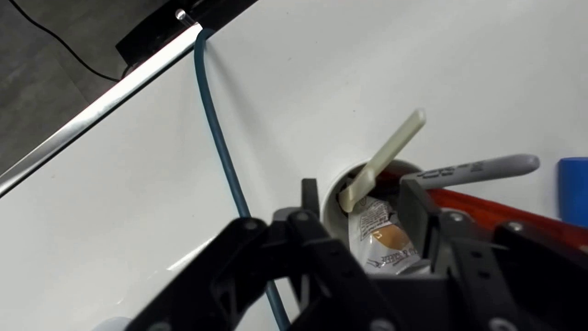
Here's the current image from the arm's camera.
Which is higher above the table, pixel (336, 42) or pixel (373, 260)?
Pixel (373, 260) is higher.
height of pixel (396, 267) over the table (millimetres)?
It's 125 mm up.
